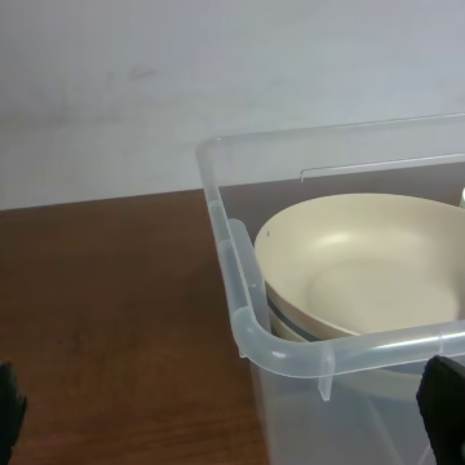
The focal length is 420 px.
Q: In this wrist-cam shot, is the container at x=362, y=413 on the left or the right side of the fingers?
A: Right
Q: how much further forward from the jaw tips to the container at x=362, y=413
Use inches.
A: About 4.2 inches
